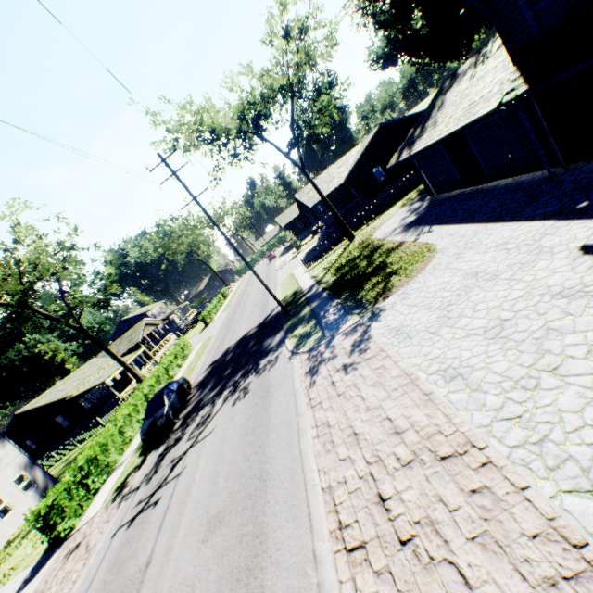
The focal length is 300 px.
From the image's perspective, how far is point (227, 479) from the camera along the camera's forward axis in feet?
29.4

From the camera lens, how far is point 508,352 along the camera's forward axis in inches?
245

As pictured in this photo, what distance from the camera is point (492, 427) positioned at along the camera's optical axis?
5160mm

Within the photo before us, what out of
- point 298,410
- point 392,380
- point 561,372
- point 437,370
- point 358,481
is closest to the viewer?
point 561,372

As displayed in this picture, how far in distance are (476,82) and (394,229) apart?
8.60 meters

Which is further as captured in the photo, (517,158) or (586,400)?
(517,158)

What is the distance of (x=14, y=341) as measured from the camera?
62719mm

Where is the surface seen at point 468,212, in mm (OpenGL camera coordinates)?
(8170, 3986, -14094)

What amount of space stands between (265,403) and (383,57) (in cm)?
4665

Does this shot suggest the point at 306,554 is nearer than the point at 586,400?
No

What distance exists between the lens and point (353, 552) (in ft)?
16.1

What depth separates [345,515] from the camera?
5539 millimetres

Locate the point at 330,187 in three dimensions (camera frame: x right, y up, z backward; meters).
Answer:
(3.68, 11.84, -32.25)

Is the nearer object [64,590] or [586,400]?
[586,400]

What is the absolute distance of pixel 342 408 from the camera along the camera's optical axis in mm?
8094

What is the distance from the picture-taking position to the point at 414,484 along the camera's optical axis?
5164 millimetres

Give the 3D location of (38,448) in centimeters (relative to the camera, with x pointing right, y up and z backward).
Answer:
(-3073, -1815, -3531)

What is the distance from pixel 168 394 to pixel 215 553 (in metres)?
12.1

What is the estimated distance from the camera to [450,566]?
3955mm

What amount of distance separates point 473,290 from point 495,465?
5.43m

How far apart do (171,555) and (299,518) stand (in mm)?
4326

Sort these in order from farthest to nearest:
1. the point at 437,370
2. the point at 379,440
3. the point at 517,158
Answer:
the point at 517,158
the point at 437,370
the point at 379,440

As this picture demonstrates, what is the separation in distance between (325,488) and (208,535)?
11.9 ft
